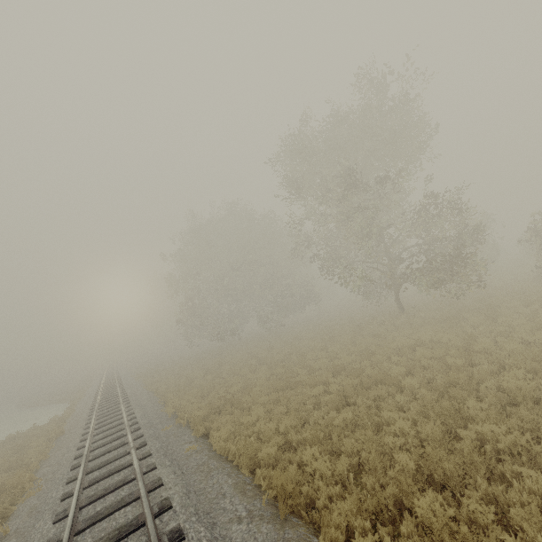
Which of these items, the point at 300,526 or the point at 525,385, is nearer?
the point at 300,526

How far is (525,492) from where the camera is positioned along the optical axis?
4446mm

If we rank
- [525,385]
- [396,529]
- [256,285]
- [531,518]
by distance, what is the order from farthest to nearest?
1. [256,285]
2. [525,385]
3. [396,529]
4. [531,518]

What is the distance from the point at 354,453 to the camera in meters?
7.28

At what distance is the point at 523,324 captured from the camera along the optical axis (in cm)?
1187

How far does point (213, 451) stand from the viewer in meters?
8.85

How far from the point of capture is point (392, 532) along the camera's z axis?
15.5ft

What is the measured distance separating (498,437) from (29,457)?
19.4 m

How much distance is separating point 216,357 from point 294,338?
897 cm

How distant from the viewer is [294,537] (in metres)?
4.75

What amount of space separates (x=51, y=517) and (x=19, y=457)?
1020 cm

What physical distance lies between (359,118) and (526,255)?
29532 mm

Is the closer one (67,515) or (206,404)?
(67,515)

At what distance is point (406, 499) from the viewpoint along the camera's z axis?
507 cm

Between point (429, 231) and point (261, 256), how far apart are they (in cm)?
2187

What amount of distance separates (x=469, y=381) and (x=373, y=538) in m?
5.80

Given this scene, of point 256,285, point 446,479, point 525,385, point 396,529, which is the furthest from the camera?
point 256,285

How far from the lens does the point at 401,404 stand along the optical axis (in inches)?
340

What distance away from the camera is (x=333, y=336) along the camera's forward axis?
793 inches

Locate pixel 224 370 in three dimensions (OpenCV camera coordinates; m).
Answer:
(-3.52, 7.54, 21.38)

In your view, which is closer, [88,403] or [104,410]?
[104,410]
